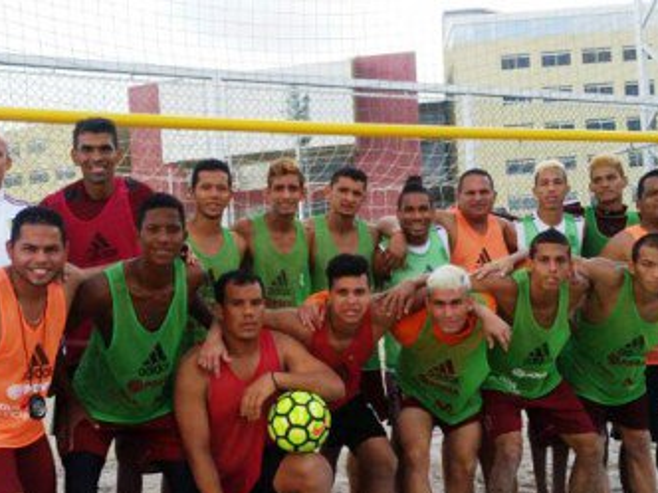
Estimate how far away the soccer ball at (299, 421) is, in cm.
341.2
